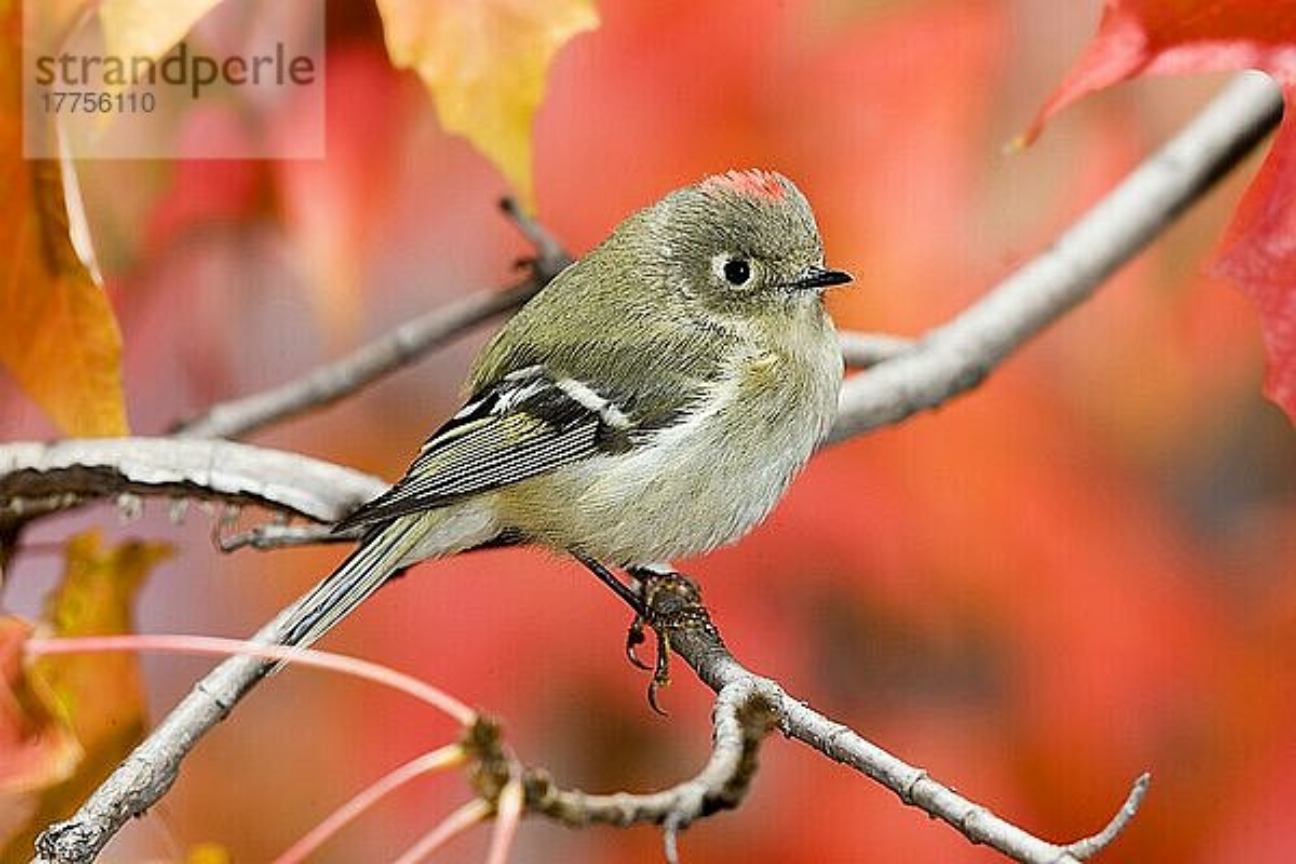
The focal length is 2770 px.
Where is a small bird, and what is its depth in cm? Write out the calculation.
Position in the image: (627, 400)
Edge pixels: (286, 642), (821, 258)
Apparent size = sqrt((821 - 286)**2 + (642 - 258)**2) = 659 px
Real size ~ 8.9 cm
Distance from the camera = focal length * real size / apparent size = 2770 * 8.9 / 659 = 37.4 cm
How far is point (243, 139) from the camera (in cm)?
42.5
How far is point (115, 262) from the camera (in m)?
0.436
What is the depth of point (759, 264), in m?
0.379
